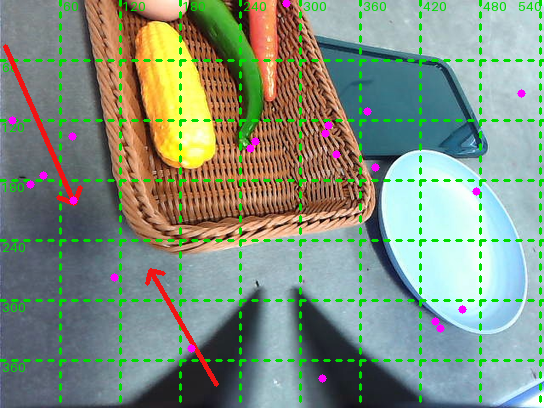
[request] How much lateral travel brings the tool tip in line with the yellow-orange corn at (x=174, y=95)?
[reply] Looks like 7.5 cm to the left.
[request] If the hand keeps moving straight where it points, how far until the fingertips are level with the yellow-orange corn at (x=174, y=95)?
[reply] About 18.1 cm, forward only.
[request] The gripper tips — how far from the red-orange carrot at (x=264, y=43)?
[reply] I estimate 30.0 cm.
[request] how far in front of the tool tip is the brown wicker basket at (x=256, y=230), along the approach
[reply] The brown wicker basket at (x=256, y=230): 13.5 cm.
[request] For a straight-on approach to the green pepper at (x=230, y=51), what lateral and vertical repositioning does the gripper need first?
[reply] Jog 4.5 cm to the left and 7.8 cm up.
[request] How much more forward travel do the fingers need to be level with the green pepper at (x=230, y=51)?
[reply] About 27.6 cm, forward only.
